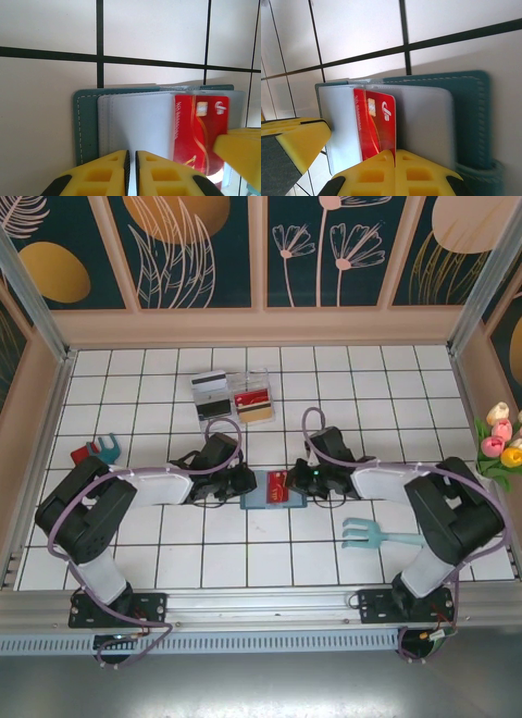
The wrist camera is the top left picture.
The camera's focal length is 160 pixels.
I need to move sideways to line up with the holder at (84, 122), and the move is 1.0 inches left.
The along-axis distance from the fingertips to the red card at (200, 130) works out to 1.3 inches.
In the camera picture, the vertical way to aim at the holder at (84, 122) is up.
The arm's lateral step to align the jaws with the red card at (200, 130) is 2.1 inches right.
